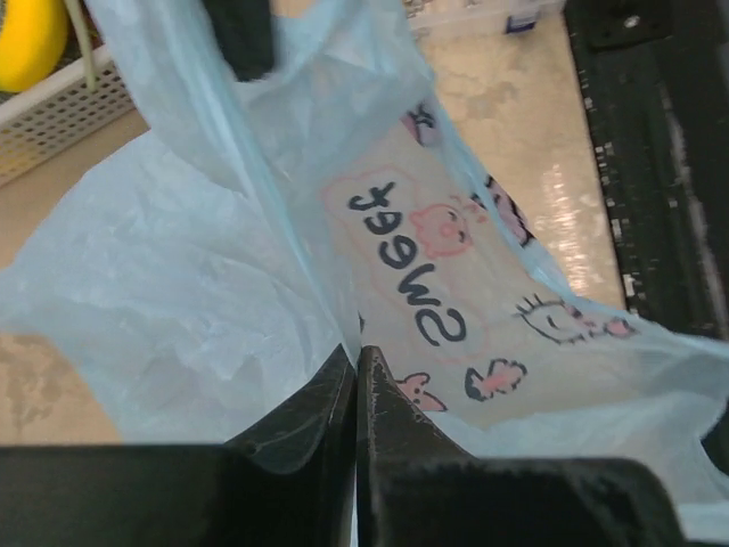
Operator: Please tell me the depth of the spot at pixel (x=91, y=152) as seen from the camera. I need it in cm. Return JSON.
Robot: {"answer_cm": 47.7}
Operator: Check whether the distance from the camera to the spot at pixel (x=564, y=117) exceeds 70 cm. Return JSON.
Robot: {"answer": false}
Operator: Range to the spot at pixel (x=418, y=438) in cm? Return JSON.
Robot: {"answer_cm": 8.1}
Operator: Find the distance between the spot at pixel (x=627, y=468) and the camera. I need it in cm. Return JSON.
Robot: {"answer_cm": 3.2}
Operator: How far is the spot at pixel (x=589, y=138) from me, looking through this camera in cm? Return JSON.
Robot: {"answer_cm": 40.6}
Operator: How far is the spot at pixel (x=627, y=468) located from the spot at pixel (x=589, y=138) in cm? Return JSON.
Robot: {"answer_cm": 43.2}
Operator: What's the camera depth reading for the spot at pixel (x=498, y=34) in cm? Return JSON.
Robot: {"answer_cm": 43.8}
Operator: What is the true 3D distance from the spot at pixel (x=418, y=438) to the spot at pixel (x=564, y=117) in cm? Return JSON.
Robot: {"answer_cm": 40.5}
